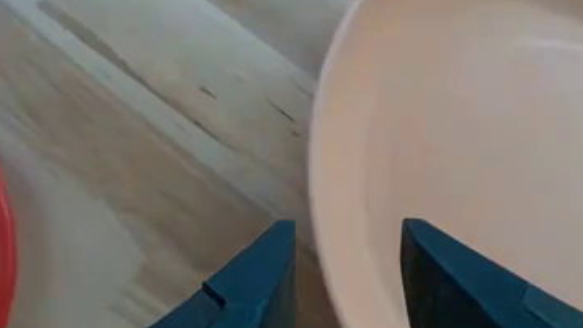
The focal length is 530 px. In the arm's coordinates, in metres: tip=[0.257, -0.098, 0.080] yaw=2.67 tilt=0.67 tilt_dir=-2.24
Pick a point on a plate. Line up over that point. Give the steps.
Plate: pixel (565, 105)
Where the gripper would land: (309, 264)
Offset right in the image: about 0.126 m
Offset up in the image: about 0.077 m
Image right, in the arm's axes = (cos(yaw), sin(yaw)) = (cos(2.67), sin(2.67)) = (-0.891, 0.454)
Image up, in the arm's axes = (-sin(yaw), cos(yaw)) = (-0.454, -0.891)
Move = offset right * image right + offset up * image up = 0.126 * (-0.891, 0.454) + 0.077 * (-0.454, -0.891) = (-0.147, -0.011) m
Target = tip + move = (0.257, -0.098) + (-0.147, -0.011) = (0.110, -0.109) m
Distance to move = sqrt((-0.147)^2 + (-0.011)^2) = 0.147 m
Lined up before the move (within 0.02 m)? 0.147 >= 0.02, so no
